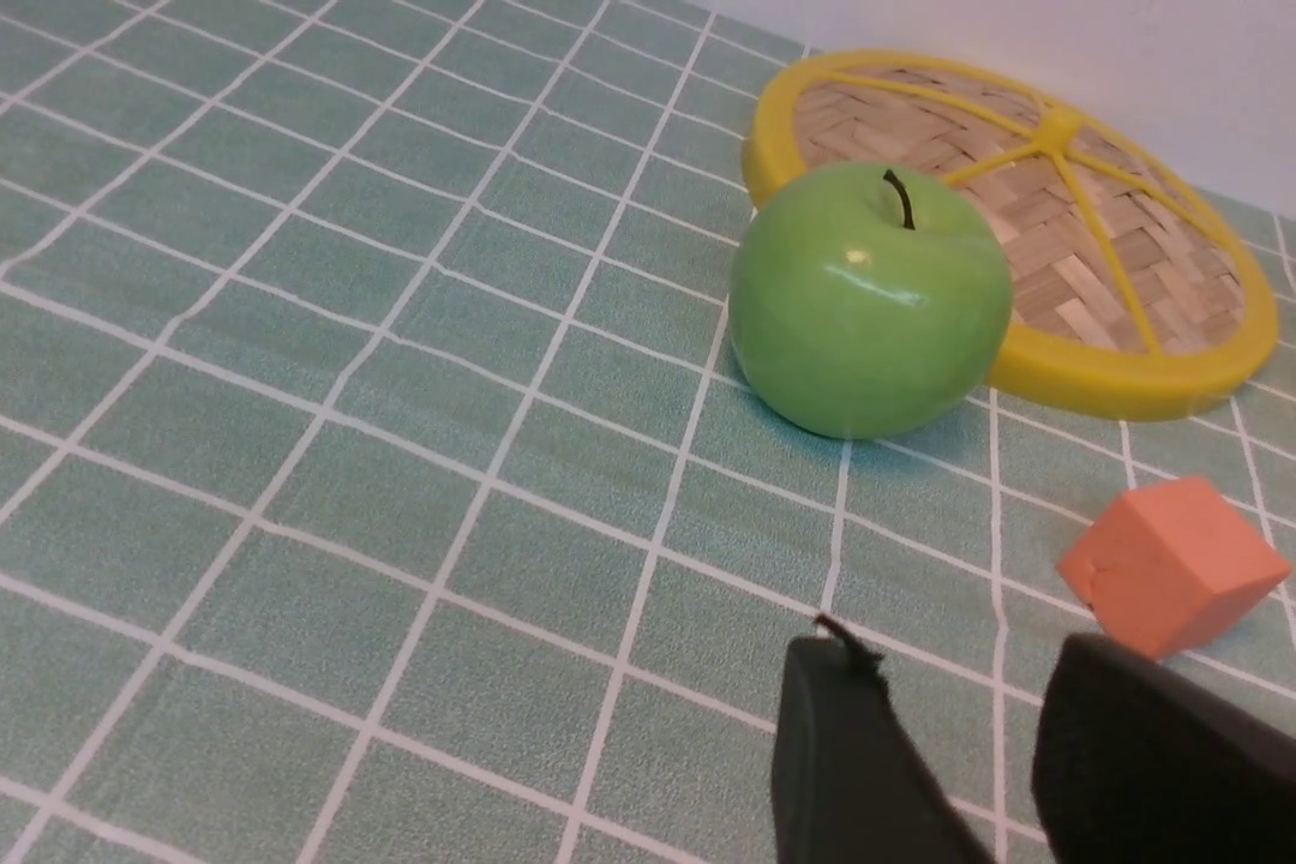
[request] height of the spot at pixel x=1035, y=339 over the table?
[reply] Its height is 18 mm.
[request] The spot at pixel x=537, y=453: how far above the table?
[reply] It's 0 mm up.
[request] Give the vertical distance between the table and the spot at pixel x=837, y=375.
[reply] It's 33 mm up.
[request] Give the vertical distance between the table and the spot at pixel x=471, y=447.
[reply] It's 0 mm up.
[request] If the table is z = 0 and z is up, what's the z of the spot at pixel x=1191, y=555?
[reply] Its height is 33 mm.
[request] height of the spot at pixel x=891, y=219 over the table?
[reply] It's 66 mm up.
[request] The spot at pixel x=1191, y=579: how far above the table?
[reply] It's 30 mm up.
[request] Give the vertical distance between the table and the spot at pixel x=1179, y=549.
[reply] It's 32 mm up.
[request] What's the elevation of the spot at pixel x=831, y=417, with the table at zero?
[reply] Its height is 17 mm.
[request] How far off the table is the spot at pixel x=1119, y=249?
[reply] It's 29 mm up.
